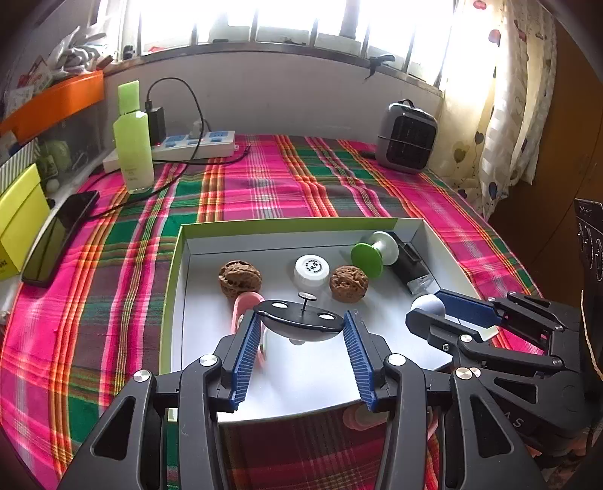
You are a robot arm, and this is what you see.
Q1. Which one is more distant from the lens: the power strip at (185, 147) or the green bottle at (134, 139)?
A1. Farther: the power strip

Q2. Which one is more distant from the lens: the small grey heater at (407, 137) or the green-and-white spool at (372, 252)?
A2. Farther: the small grey heater

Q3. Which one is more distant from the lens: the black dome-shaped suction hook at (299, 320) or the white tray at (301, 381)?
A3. Farther: the white tray

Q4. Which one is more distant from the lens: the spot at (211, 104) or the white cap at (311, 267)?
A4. Farther: the spot at (211, 104)

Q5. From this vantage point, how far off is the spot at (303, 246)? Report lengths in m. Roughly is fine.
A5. Around 0.21 m.

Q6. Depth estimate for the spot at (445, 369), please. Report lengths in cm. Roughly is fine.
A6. Estimated at 15 cm.

